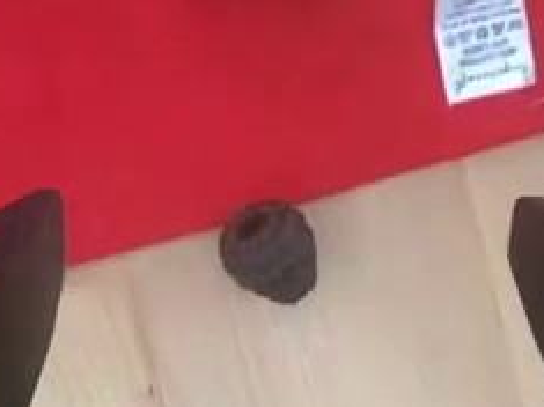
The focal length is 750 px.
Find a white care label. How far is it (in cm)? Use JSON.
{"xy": [482, 26], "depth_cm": 19.7}
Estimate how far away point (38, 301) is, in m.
0.093
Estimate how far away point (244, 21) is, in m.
0.193
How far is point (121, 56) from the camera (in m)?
0.189
